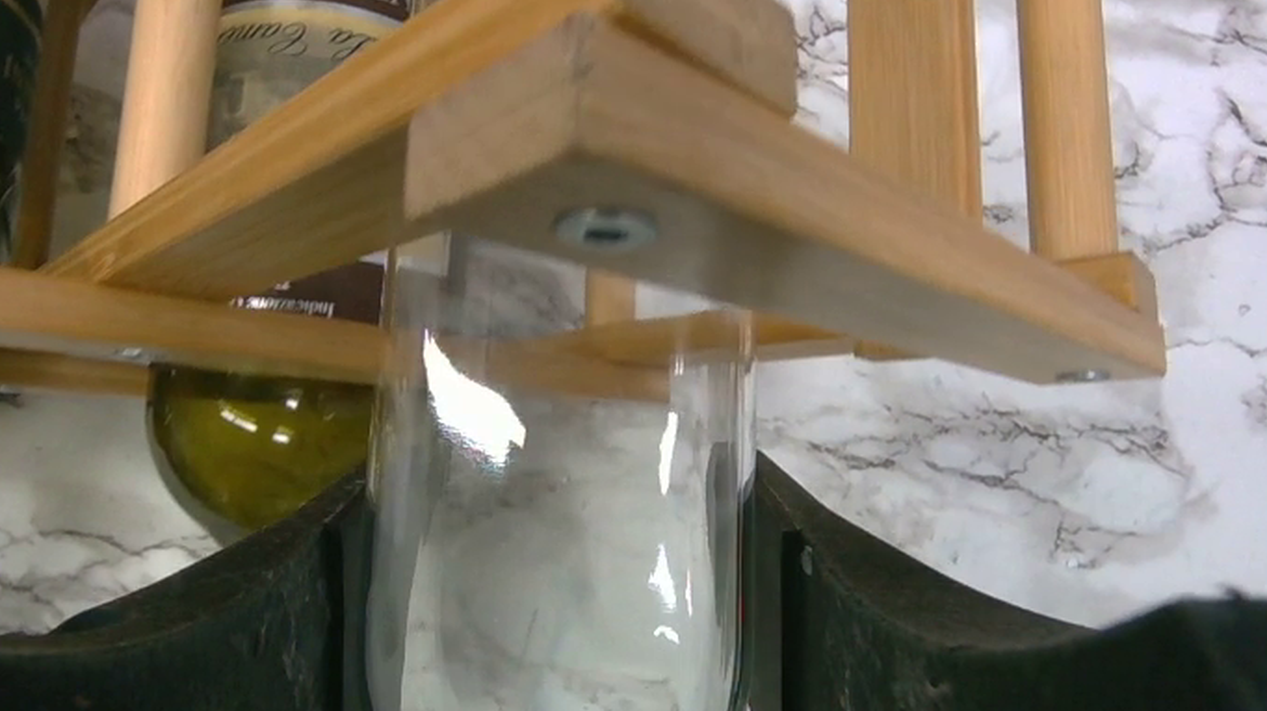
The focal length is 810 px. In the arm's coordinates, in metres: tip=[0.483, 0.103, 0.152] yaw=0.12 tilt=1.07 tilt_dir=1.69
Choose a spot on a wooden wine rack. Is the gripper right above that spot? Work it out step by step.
Wooden wine rack: at (582, 86)
Going straight down, the gripper lands at: (572, 461)
Gap right in the picture: about 0.005 m
Gap up in the picture: about 0.015 m
Picture right, in the arm's axes = (cos(yaw), sin(yaw)) = (cos(0.12), sin(0.12)) = (0.993, 0.120)
Picture up, in the arm's axes = (-sin(yaw), cos(yaw)) = (-0.120, 0.993)
Move = gap right * picture right + gap up * picture up = 0.005 * (0.993, 0.120) + 0.015 * (-0.120, 0.993) = (0.003, 0.015) m
Target = tip + move = (0.483, 0.103) + (0.003, 0.015) = (0.486, 0.118) m
Length of the move = sqrt(0.003^2 + 0.015^2) = 0.015 m
Lined up (within 0.02 m)? 0.015 < 0.02, so yes
